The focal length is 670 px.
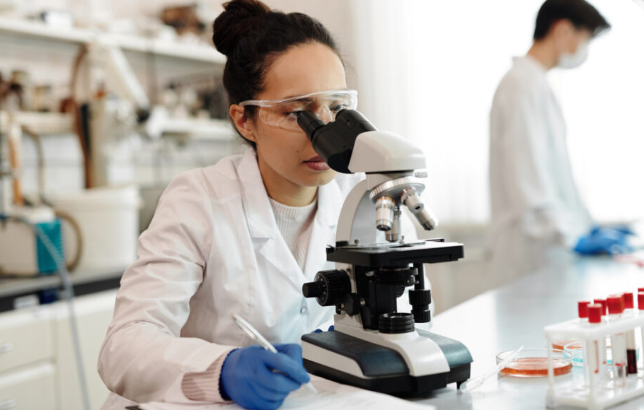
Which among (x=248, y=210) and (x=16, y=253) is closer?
(x=248, y=210)

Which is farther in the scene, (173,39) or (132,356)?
(173,39)

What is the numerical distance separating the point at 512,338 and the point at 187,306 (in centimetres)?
63

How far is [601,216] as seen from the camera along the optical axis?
352 centimetres

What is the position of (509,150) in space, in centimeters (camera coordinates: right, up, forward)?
(72, 21, 258)

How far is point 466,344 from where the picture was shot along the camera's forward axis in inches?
50.5

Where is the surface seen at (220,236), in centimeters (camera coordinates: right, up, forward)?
(-20, -6, 131)

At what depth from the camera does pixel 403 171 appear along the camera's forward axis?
0.97m

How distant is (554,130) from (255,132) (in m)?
1.61

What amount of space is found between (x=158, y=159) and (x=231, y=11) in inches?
91.0

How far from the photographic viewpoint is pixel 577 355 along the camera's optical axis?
43.6 inches

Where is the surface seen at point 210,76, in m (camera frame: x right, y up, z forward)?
(-0.64, 0.74, 3.87)

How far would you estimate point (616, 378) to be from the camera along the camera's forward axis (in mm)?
916

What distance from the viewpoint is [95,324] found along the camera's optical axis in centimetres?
249

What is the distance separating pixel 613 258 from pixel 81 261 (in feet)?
6.62

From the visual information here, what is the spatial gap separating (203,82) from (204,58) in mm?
157

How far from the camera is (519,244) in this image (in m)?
2.61

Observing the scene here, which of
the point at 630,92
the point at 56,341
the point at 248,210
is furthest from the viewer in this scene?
the point at 630,92

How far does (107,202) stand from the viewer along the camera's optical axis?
2.65 meters

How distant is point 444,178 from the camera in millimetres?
3860

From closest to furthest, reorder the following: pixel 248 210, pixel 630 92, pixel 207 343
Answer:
pixel 207 343
pixel 248 210
pixel 630 92

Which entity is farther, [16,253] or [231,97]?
[16,253]

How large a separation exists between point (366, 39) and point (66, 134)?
70.8 inches
